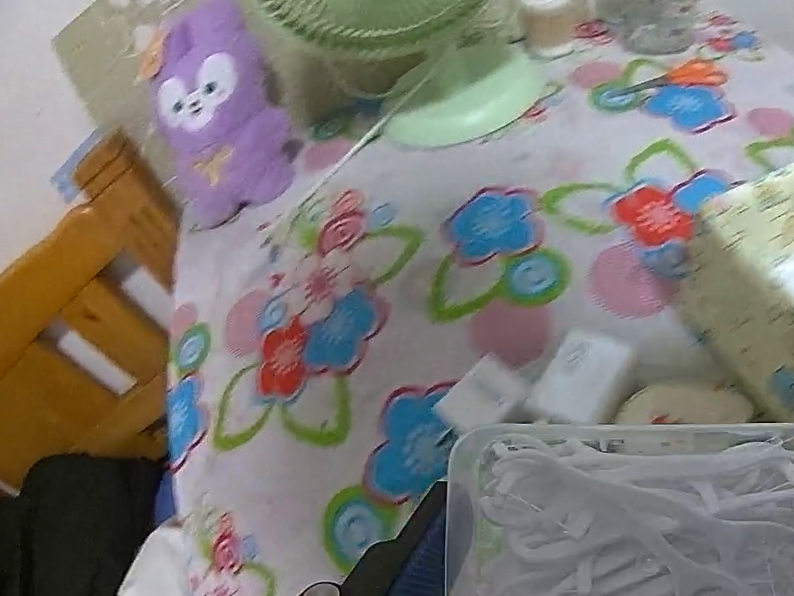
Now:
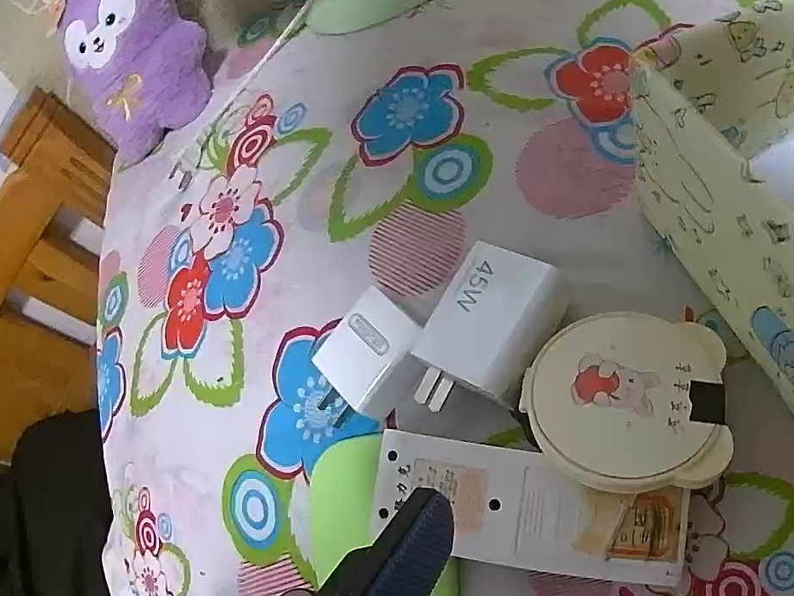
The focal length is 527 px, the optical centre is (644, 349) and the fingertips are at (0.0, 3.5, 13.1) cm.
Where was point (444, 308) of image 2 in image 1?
[549, 375]
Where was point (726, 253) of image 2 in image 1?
[755, 336]
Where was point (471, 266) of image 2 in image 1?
[569, 346]
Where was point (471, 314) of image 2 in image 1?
[572, 379]
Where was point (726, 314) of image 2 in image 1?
[751, 379]
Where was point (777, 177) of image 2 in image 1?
[788, 285]
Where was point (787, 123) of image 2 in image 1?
[788, 250]
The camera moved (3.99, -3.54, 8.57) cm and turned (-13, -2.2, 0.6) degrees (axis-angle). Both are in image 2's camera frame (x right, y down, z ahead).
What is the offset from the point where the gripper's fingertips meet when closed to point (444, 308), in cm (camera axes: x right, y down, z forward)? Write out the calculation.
Same point in image 1: (549, 375)
Lens distortion: too large to triangulate
Estimated depth ≈ 20.2 cm
Right of the camera ≈ -8.1 cm
Down from the camera ≈ -1.7 cm
From the fingertips = (right, down, depth) - fingertips = (-8.1, -1.7, 20.2) - (0.0, 3.5, 13.1) = (-8.1, -5.2, 7.1) cm
Would closing now pinch that exact spot? no
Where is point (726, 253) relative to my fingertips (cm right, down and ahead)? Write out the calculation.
Same point in image 1: (755, 336)
Lens distortion: small
Without the rotation = (755, 336) rotated by (13, 2.2, -0.6) degrees = (780, 212)
Parallax in x = 780 - 726 = 54 px
Pixels from centre = 780 - 644 = 136 px
Depth = (focal length × move right - pixels from centre × move ahead) / parallax = (527 × 3.99 - 136 × 8.57) / 54 = (2102.73 - 1165.52) / 54 = 937.21 / 54 = 17.4 cm
Right of the camera = (x - centre x) × depth / focal length = (726 - 644) × 17.4 / 527 = 2.7 cm
Down from the camera = (y - centre y) × depth / focal length = (253 - 349) × 17.4 / 527 = -3.2 cm
From the fingertips = (right, down, depth) - fingertips = (2.7, -3.2, 17.4) - (0.0, 3.5, 13.1) = (2.7, -6.7, 4.3) cm
Would closing now pinch that exact spot? no
